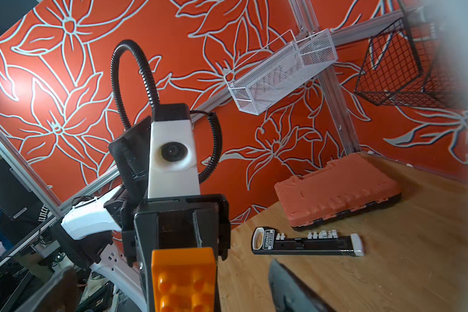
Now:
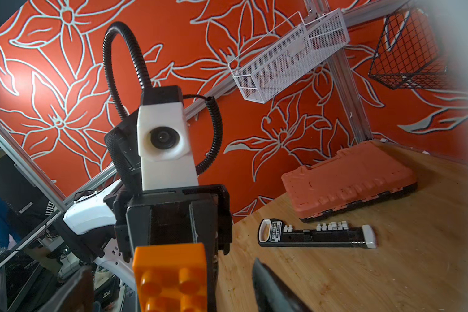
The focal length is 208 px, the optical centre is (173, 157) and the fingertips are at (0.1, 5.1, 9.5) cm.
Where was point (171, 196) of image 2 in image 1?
[175, 204]
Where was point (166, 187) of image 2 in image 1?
[170, 195]
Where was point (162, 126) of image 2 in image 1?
[172, 141]
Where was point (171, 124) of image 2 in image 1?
[180, 139]
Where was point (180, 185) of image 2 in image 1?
[184, 194]
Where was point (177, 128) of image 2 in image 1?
[186, 143]
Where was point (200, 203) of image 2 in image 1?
[202, 211]
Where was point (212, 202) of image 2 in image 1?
[213, 211]
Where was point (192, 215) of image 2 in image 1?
[195, 222]
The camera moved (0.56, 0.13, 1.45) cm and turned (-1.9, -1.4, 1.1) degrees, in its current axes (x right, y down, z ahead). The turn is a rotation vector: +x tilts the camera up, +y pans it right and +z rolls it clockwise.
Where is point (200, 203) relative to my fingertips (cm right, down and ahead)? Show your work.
In image 1: (202, 211)
Lens distortion: small
With the camera's turn undone = (202, 211) rotated by (1.9, 1.4, -1.1) degrees = (208, 203)
Shift in x = 208 - 200 = 8 px, too small to triangulate
Depth by eye ≈ 17.2 cm
Right of the camera ≈ 2.2 cm
Down from the camera ≈ 3.6 cm
Offset = (right, down, depth) - fingertips = (2.2, 3.6, 17.2) - (0.1, 5.1, 9.5) = (2.1, -1.5, 7.7) cm
Is that point where the fingertips would close? no
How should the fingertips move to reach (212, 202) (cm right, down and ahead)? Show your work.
In image 1: (213, 211)
Lens distortion: small
With the camera's turn undone = (213, 211) rotated by (1.9, 1.4, -1.1) degrees = (219, 203)
Shift in x = 219 - 212 = 7 px, too small to triangulate
Depth by eye ≈ 17.3 cm
Right of the camera ≈ 3.2 cm
Down from the camera ≈ 3.5 cm
Offset = (right, down, depth) - fingertips = (3.2, 3.5, 17.3) - (0.1, 5.1, 9.5) = (3.1, -1.6, 7.8) cm
Is that point where the fingertips would close? no
